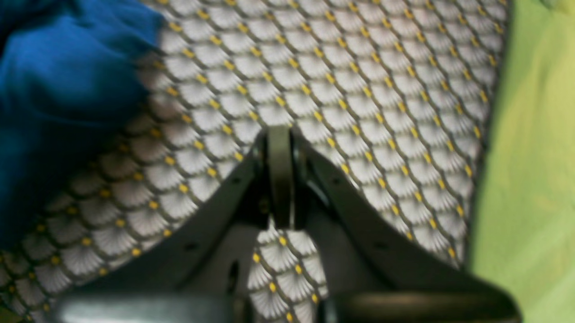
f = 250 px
**Can you measure the spot at pixel 286,90 to the blue fabric located at 62,89?**
Around 16.8 cm

**The spot at pixel 371,170: how much farther than the blue fabric located at 62,89?**
Around 5.9 cm

**What's the range from the camera to the spot at pixel 24,176?**
Around 17.4 cm

**Looking at this photo, what's the depth of the spot at pixel 569,244?**
Around 24.7 cm

**Tell me if the spot at pixel 160,53 is beyond 44 cm from the camera.**
No

**Estimate the distance between the camera and the spot at pixel 405,228.**
Around 22.8 cm

